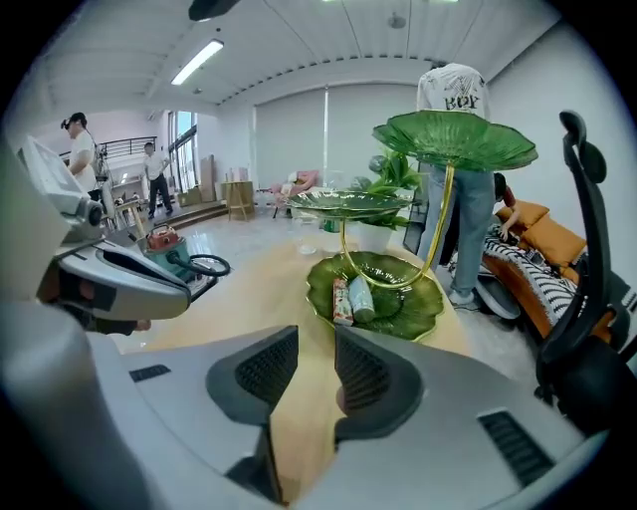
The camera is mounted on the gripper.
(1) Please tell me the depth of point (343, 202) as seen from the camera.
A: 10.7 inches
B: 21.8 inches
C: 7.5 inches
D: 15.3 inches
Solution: A: 10.7 inches
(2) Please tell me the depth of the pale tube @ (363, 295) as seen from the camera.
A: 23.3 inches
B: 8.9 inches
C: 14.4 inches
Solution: B: 8.9 inches
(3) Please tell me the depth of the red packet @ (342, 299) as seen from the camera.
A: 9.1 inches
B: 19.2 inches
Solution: A: 9.1 inches
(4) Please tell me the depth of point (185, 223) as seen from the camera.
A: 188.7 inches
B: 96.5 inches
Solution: B: 96.5 inches
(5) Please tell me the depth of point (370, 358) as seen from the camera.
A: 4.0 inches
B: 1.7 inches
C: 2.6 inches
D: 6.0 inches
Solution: C: 2.6 inches
